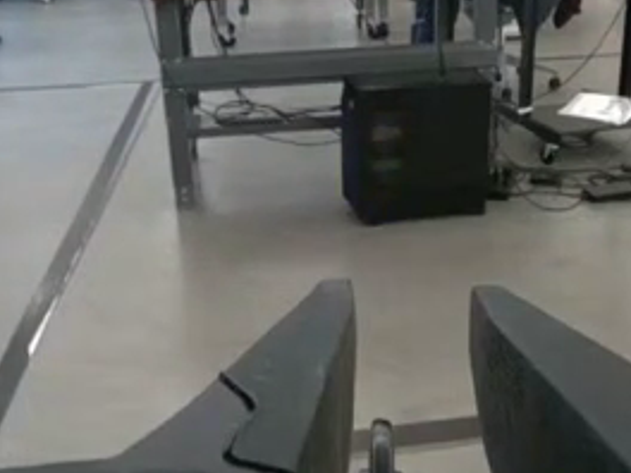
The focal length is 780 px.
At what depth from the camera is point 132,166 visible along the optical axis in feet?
10.495

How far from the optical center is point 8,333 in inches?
83.45

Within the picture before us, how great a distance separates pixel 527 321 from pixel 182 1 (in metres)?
2.660

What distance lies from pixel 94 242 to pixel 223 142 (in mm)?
955

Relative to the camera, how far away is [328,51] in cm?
261.3

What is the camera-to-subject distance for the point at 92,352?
6.636ft

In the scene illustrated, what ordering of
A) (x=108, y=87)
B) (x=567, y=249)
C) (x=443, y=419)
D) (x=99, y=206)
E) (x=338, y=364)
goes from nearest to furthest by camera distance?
(x=338, y=364) → (x=443, y=419) → (x=567, y=249) → (x=99, y=206) → (x=108, y=87)

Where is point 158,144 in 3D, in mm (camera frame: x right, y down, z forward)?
(-680, -405, 3384)

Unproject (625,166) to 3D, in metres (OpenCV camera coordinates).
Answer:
(1.172, -0.268, 2.876)

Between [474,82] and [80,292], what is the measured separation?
55.19 inches

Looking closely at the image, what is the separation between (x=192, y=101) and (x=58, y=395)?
1.298 meters

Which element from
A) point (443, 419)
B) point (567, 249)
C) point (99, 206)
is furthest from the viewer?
point (99, 206)

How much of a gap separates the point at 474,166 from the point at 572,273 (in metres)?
0.588

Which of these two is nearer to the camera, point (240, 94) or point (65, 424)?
point (65, 424)

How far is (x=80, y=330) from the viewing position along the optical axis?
2109mm

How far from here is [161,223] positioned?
268.8 centimetres

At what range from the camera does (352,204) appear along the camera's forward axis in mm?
2724

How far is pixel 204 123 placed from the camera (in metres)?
2.901

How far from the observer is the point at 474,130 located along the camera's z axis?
2.585 m

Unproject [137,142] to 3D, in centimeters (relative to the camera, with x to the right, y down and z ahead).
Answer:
(-78.6, -42.2, 343.6)

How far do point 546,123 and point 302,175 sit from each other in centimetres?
98.6

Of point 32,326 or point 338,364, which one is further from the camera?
point 32,326

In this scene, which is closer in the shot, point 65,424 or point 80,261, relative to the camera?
point 65,424
